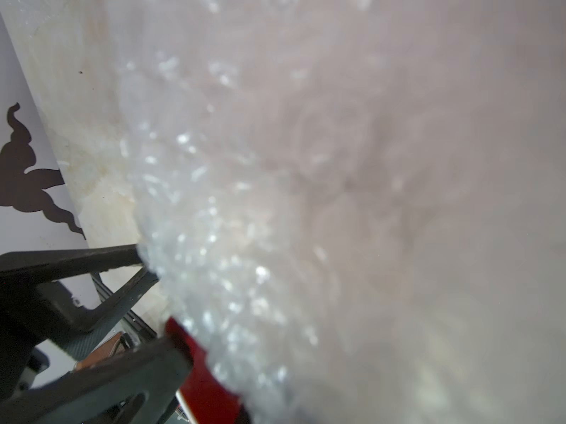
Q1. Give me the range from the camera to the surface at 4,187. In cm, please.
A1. 39.0 centimetres

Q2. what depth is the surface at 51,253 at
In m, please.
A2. 0.129 metres

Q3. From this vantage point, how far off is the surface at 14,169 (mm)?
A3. 395 millimetres

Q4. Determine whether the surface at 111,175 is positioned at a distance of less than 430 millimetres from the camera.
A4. Yes

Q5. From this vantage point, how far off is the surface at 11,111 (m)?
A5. 0.377 metres

